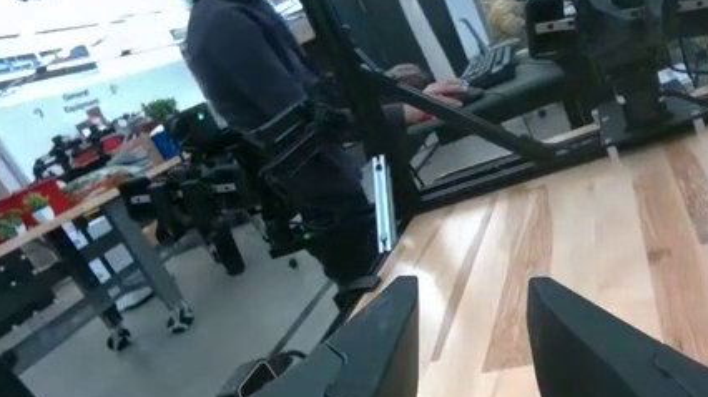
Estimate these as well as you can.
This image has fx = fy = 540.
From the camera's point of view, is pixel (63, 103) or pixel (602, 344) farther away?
pixel (63, 103)
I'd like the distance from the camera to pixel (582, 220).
55.5 centimeters
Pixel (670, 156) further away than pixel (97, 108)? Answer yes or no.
no
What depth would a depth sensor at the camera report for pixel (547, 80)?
106.3 centimeters
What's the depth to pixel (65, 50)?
449.5 centimeters
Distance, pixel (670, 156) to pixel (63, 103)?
475.6 centimeters
